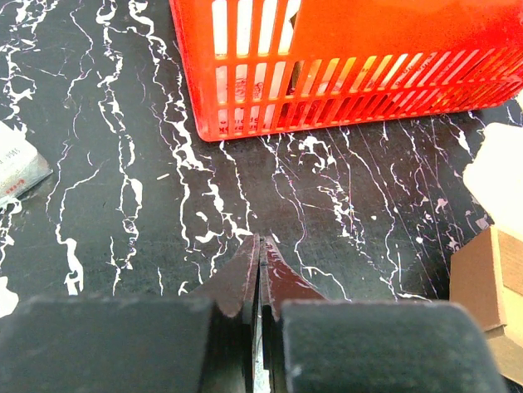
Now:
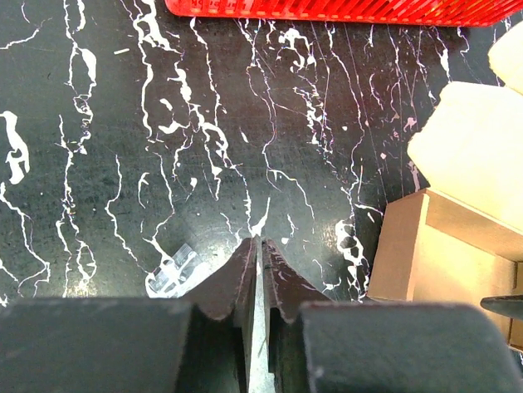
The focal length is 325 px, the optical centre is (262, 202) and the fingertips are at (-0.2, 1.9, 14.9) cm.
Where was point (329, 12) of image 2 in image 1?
[340, 118]
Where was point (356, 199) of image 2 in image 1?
[399, 288]
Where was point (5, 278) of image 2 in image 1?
out of view
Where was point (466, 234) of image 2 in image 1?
out of view
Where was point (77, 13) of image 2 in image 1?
[128, 152]
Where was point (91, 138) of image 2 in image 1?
[137, 254]
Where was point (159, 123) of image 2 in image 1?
[196, 234]
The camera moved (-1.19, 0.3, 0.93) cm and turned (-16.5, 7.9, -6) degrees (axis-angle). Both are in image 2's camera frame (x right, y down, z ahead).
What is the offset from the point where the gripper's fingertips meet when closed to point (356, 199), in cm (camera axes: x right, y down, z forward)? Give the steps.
In image 1: (399, 288)
Lens distortion: small
Corrected for the turn = (399, 288) rotated by (16.5, -7.9, 6) degrees = (341, 201)
Disparity in x = 341 - 356 = -15 px
Pixels from centre = 341 - 262 = 79 px
Depth = (focal length * move right - pixels from centre * move ahead) / disparity = (325 * (-1.19) - 79 * 0.93) / (-15) = (-386.75 - 73.47) / (-15) = -460.22 / (-15) = 30.7 cm
Right of the camera = (x - centre x) * depth / focal length = (356 - 262) * 30.7 / 325 = 8.9 cm
Down from the camera = (y - centre y) * depth / focal length = (199 - 202) * 30.7 / 325 = -0.3 cm
Offset = (right, down, depth) - fingertips = (8.9, -0.3, 30.7) - (-0.2, 1.9, 14.9) = (9.1, -2.2, 15.8) cm
Is that point where the fingertips would close? no
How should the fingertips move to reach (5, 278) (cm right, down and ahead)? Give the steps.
In image 1: out of view, so can't triangulate
Estimated depth: about 21.3 cm
Right of the camera: about -17.1 cm
Down from the camera: about 5.1 cm
Offset = (right, down, depth) - fingertips = (-17.1, 5.1, 21.3) - (-0.2, 1.9, 14.9) = (-16.9, 3.2, 6.4) cm
Is that point where the fingertips would close? no
